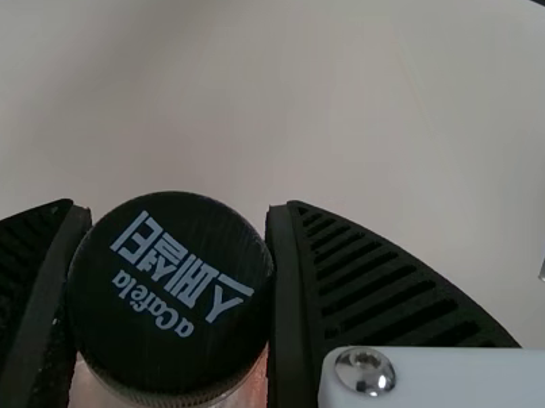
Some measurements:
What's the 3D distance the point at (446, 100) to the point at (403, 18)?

85 mm.

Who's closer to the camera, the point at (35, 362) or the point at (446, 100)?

The point at (35, 362).

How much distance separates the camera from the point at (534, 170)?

380 mm.

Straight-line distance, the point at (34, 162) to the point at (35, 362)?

264 mm.

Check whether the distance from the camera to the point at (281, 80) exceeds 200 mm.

Yes.

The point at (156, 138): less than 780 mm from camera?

Yes.

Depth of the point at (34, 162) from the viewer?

311 mm.

